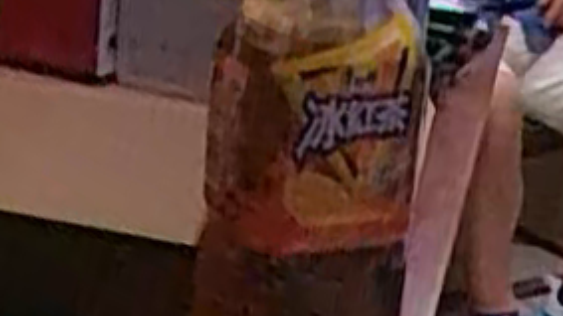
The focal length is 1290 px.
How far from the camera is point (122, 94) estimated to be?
0.77m

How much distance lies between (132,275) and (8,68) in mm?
158

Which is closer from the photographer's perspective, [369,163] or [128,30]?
[369,163]

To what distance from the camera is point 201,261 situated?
2.312 feet

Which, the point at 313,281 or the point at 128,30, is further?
the point at 128,30

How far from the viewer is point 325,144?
2.006 ft

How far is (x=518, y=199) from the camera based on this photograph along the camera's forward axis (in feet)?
9.26

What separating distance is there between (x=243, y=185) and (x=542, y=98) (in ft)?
6.28

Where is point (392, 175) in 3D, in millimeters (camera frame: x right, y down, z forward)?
(55, 9, 636)

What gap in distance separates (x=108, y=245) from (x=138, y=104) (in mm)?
85

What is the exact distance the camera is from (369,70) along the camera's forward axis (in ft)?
2.02

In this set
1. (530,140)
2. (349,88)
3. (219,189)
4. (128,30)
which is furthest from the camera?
(530,140)

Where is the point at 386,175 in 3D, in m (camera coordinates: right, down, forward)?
(0.052, 0.009, 0.635)

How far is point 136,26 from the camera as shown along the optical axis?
76.4 centimetres

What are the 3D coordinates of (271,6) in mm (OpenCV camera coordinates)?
(-5, -79, 675)

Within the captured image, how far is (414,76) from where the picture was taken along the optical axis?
2.009ft

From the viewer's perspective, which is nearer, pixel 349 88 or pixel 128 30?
pixel 349 88

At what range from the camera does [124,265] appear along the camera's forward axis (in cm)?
74.4

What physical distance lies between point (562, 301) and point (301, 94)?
2.14m

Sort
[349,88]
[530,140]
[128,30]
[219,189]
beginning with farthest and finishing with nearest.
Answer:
[530,140] > [128,30] > [219,189] > [349,88]

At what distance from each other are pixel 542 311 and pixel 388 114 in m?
2.13

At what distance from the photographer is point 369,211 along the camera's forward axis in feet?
2.05

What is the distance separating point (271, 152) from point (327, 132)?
0.03 metres
